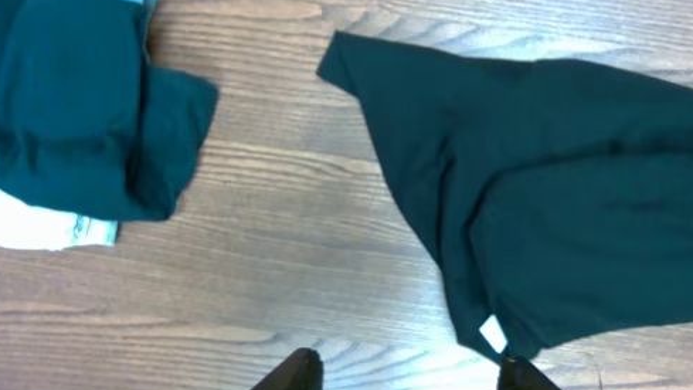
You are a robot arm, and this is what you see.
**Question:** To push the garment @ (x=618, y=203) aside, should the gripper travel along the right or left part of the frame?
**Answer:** right

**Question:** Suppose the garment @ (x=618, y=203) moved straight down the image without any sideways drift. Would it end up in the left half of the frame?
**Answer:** no

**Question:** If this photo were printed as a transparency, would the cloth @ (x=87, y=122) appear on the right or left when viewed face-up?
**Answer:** left

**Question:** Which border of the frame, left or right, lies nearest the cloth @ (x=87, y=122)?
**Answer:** left

